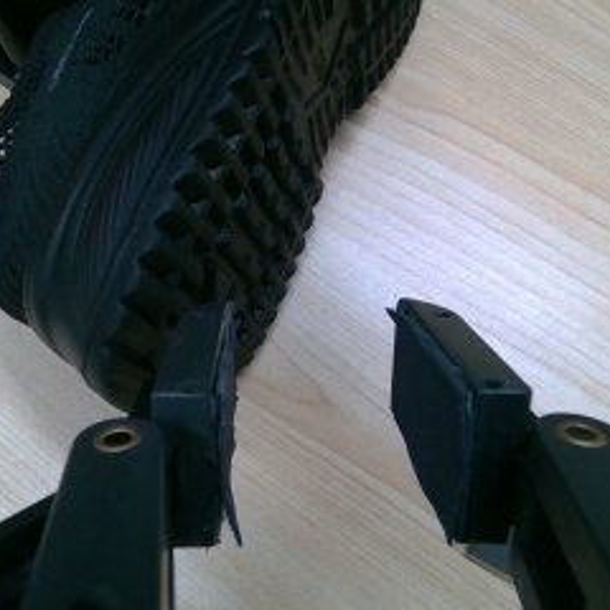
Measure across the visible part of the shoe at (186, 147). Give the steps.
True span ≈ 11.0 cm
Edges: (34, 42), (304, 229)
Span in the image = √((304 − 34)² + (229 − 42)²) = 328 px
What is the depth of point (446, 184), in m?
0.220
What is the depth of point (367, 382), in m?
0.193
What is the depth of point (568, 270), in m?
0.210
